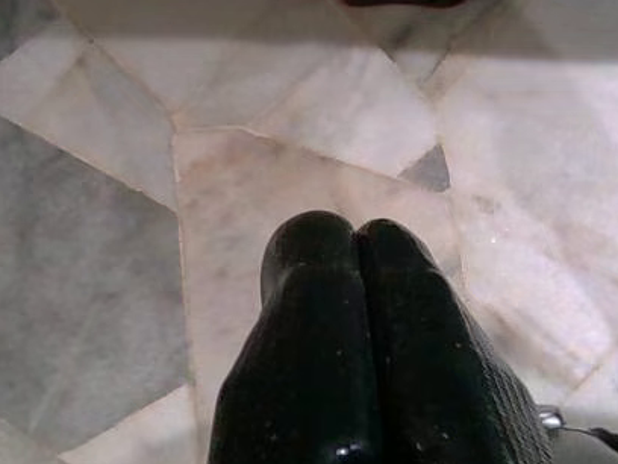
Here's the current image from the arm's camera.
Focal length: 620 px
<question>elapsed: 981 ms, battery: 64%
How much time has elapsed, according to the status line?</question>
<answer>981 ms</answer>
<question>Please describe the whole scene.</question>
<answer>The camera looks down past two dark, rounded gripper fingers that are pressed together. Below them is a floor of irregular white, pinkish and grey pieces with thin seams between them. A bit of something dark and reddish shows at the top edge, and a small shiny metal part is at the lower right.</answer>
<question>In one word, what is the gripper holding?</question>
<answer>Nothing</answer>
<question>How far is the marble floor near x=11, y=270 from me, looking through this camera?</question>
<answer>Around 30 in.</answer>
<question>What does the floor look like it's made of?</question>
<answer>Irregular pieces of marble or stone</answer>
